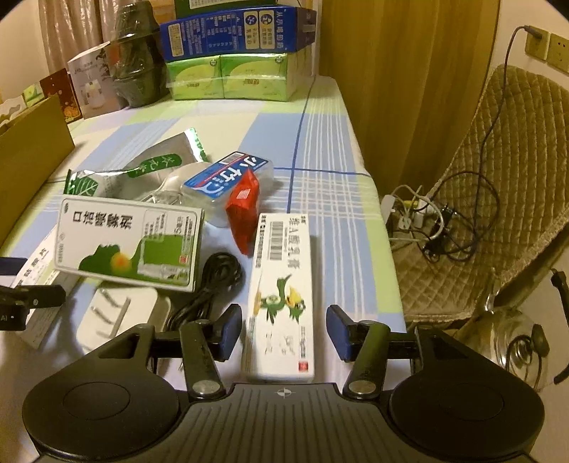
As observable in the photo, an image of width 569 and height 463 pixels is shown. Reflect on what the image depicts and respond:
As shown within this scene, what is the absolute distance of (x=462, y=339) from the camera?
0.365 m

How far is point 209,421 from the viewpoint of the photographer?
1.77 inches

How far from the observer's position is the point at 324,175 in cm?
29.2

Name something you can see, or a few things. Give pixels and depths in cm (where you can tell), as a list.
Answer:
- blue-labelled clear case (227, 181)
- coiled black cable (212, 281)
- glass kettle (512, 334)
- quilted chair (498, 178): 46.1 cm
- long white ointment box (282, 284): 16.7 cm
- red packet (244, 209): 19.8 cm

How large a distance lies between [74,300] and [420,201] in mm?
793

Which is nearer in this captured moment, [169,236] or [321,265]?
[169,236]

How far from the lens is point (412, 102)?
0.618m

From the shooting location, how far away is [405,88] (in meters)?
0.587

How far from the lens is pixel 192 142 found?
28.9cm

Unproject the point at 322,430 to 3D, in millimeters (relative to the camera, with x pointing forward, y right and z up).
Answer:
(44, 8, -37)

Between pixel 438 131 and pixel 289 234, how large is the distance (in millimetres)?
765

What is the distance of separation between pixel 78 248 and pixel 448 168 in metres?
0.862

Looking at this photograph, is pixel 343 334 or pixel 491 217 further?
pixel 491 217

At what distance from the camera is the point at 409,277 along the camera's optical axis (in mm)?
591

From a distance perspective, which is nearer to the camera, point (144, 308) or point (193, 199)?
point (144, 308)

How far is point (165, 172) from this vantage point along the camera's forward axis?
257mm

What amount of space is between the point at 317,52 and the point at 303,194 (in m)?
0.485

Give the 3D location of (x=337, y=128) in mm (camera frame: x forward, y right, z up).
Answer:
(373, 82, 178)
